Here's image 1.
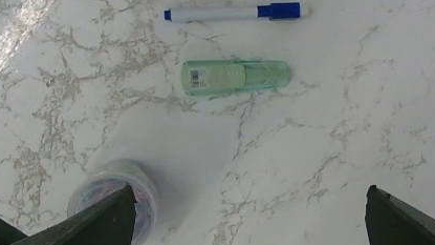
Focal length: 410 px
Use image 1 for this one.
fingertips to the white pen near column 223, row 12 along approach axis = 20.2 centimeters
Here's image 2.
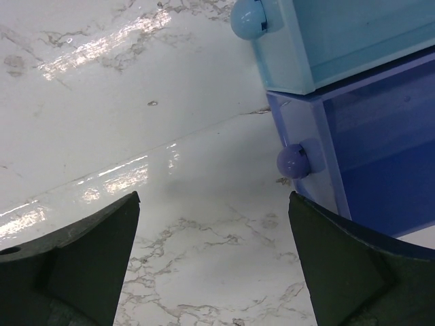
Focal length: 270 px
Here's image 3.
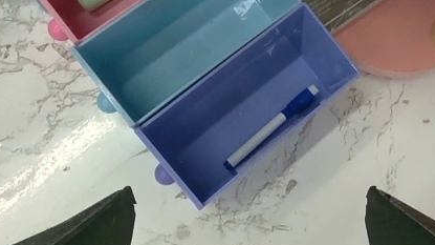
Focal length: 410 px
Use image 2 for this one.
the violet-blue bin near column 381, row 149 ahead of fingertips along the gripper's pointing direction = 4.1 centimeters
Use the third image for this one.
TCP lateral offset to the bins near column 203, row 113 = 4.3 centimeters left
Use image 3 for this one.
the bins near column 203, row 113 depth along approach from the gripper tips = 18.5 centimeters
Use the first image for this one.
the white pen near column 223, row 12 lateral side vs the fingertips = Left
